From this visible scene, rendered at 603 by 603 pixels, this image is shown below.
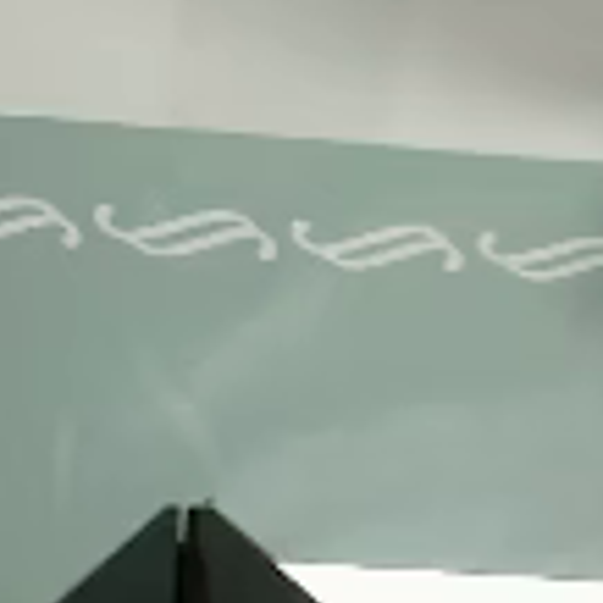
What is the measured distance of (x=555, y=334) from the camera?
0.878 feet

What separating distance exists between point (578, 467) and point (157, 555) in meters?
0.137

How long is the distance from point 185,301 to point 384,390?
0.155ft

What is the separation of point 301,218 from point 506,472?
0.254ft

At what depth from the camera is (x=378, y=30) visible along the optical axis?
0.233 metres

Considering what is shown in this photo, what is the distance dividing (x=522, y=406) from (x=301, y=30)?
0.096 meters

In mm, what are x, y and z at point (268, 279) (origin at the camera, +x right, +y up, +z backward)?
(-7, 4, -249)

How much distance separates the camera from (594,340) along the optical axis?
0.270 m

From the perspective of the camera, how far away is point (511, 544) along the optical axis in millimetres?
290

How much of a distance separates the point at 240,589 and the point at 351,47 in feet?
0.366

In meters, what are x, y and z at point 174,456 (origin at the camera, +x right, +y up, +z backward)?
(-0.026, -0.032, -0.261)

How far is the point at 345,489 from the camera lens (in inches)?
10.77

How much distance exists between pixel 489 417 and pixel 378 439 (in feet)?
0.079

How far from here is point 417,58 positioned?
236 millimetres

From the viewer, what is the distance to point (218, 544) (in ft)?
0.578

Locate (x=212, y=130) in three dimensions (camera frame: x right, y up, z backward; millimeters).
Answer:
(-16, 32, -234)

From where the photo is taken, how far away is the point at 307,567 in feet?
0.918

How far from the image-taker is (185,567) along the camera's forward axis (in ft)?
0.560
